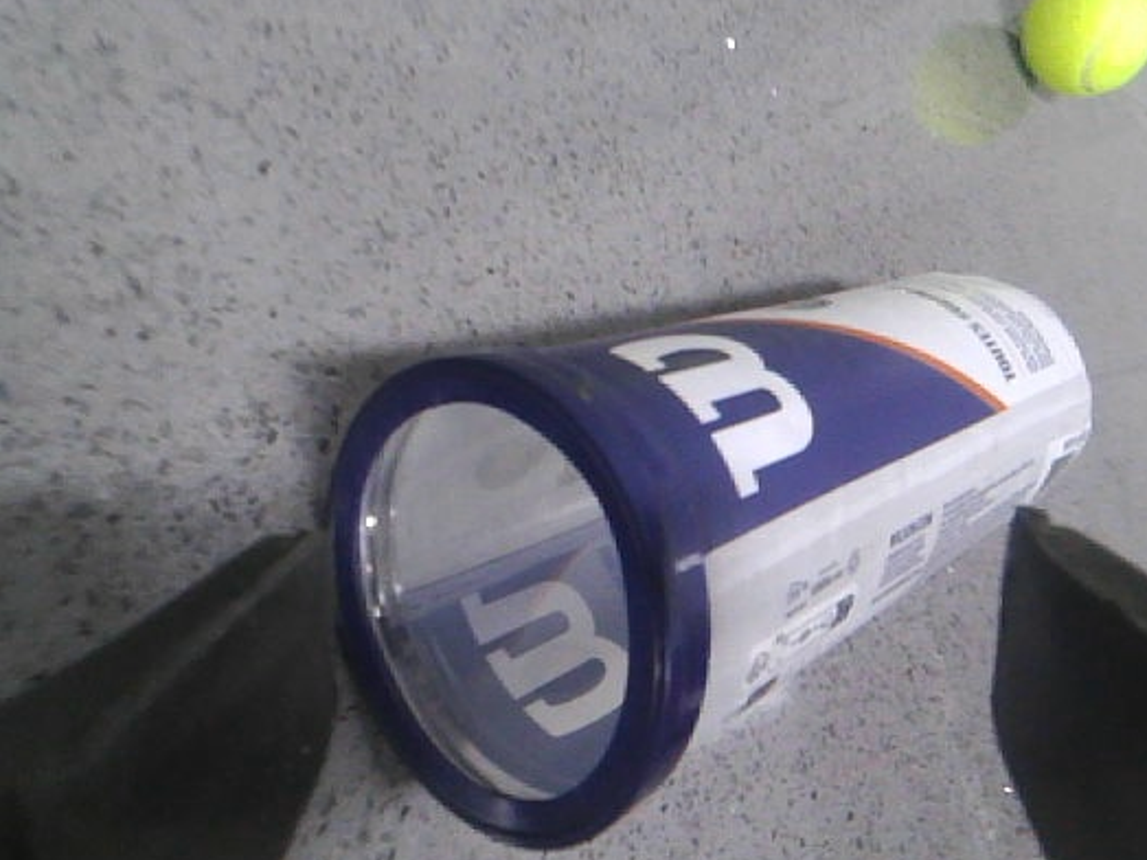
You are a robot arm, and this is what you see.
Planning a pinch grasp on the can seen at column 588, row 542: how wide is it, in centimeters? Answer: Width-wise, the can seen at column 588, row 542 comes in at 6.9cm.
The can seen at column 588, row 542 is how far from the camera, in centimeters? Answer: In camera coordinates, the can seen at column 588, row 542 has a depth of 21.7cm.
